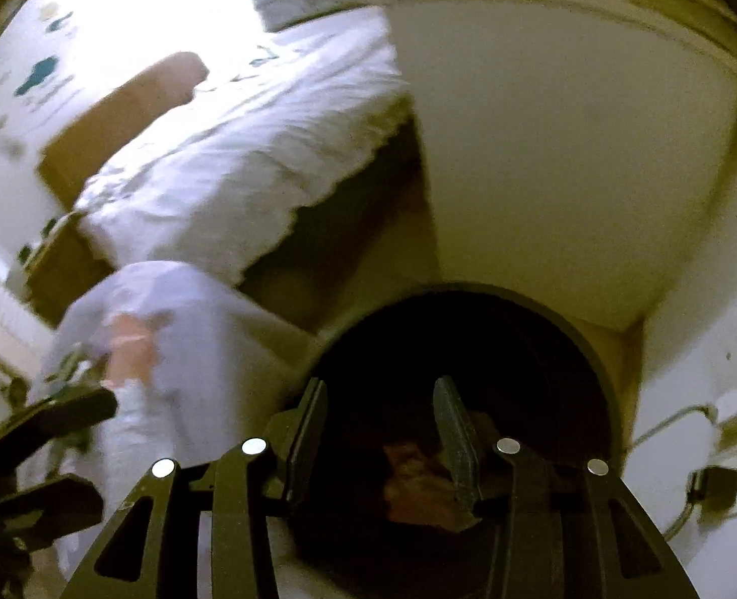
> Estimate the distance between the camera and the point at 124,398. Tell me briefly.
6.9 inches, roughly.
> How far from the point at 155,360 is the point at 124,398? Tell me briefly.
Straight line: 1.7 inches.
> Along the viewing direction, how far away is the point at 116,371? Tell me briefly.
7.8 inches or so.
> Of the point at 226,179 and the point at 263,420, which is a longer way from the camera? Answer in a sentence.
My answer is the point at 226,179.
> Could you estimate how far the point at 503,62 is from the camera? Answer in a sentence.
I'd say 12.7 inches.
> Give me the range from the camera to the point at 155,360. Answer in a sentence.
It's about 8.2 inches away.
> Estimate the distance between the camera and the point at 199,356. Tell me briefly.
Around 8.1 inches.
